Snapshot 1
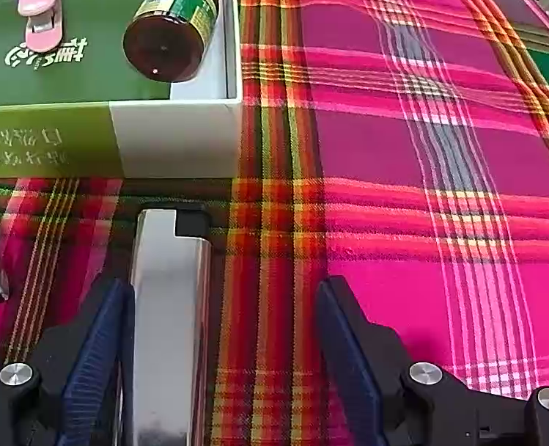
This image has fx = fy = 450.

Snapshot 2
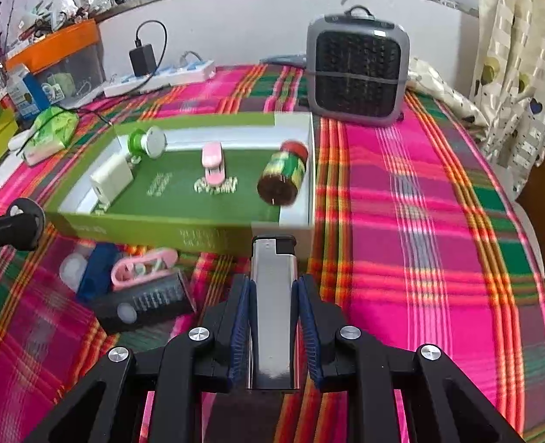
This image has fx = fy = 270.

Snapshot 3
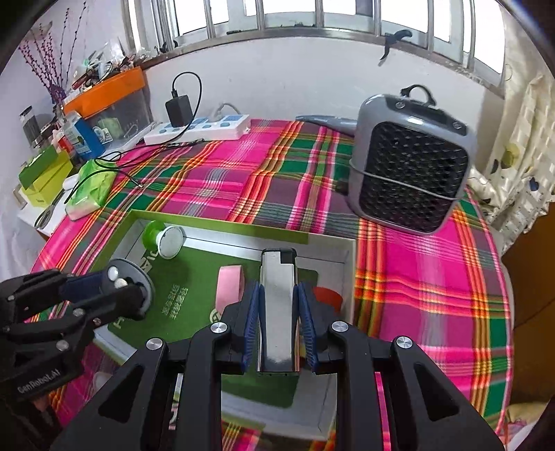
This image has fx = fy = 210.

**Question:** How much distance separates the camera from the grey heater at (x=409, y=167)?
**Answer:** 5.7 inches

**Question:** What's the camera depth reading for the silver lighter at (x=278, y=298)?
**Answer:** 4.7 inches

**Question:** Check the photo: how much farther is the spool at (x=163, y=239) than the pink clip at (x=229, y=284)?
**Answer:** 1.0 inches

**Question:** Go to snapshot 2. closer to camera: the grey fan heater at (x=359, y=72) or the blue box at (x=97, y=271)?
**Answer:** the blue box

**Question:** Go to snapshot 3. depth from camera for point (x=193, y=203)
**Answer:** 9.9 inches

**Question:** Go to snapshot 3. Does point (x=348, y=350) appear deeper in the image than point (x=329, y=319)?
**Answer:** nope

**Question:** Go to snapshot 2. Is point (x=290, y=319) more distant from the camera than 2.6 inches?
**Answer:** yep

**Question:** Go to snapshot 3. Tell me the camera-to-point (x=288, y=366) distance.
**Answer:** 3.9 inches

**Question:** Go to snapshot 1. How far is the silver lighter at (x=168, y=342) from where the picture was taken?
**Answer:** 4.4 inches

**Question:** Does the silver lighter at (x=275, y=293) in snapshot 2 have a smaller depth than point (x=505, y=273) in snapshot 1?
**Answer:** yep

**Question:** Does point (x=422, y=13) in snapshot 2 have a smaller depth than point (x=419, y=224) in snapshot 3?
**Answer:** nope

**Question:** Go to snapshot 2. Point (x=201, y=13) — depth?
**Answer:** 19.3 inches

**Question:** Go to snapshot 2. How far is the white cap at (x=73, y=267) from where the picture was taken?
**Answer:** 6.3 inches

